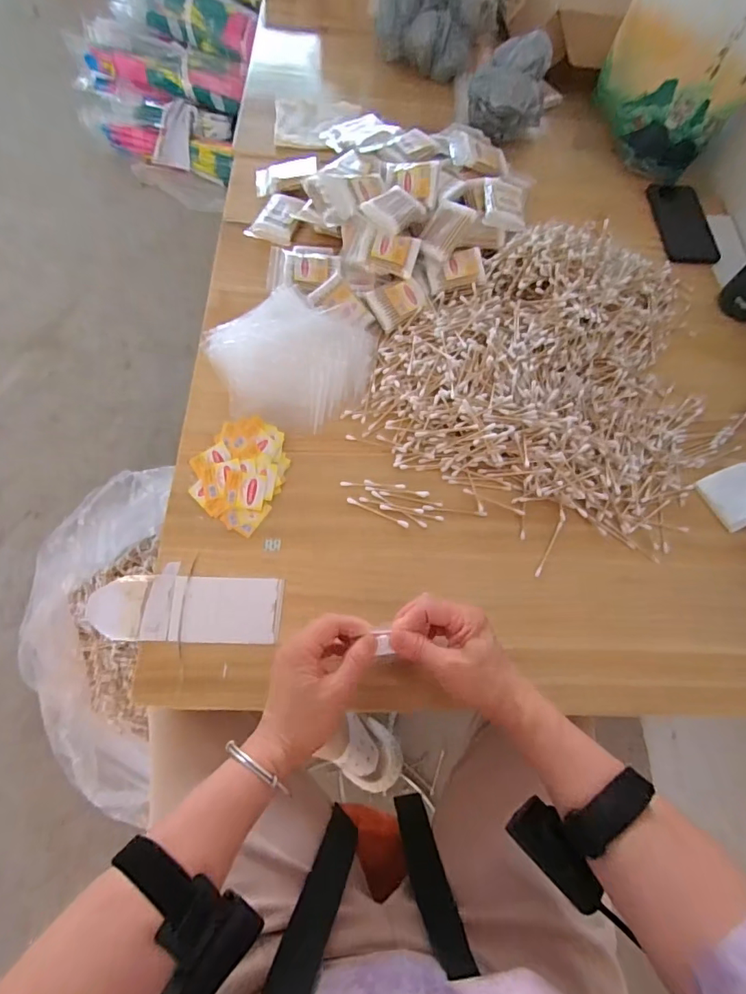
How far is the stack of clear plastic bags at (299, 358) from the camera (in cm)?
58.0
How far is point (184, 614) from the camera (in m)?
0.480
